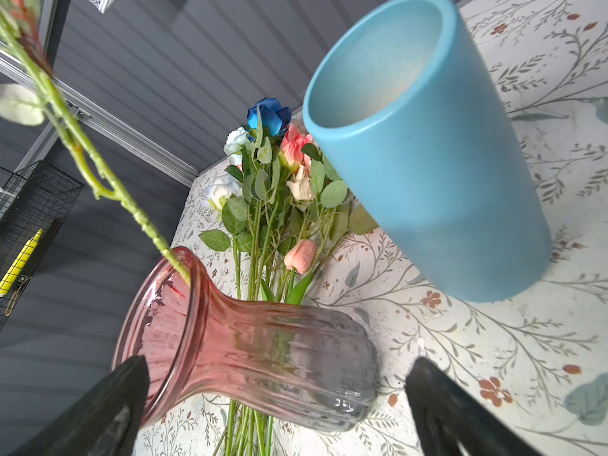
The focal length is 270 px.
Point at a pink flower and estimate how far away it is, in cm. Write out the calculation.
Pixel: (298, 259)
Edges: (294, 269), (306, 239)
Span in pixels = √((306 − 294)² + (269 − 239)²) = 32 px
Actual span ≈ 3.9 cm
Distance from the camera = focal length × actual span / span in pixels = 270 × 3.9 / 32 = 32.9 cm
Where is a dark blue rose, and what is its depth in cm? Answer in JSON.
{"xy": [274, 114], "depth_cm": 38.8}
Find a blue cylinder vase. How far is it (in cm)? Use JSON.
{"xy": [407, 123], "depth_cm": 10.3}
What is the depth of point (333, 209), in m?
0.361
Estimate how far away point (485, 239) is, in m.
0.157
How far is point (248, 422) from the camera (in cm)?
32.7
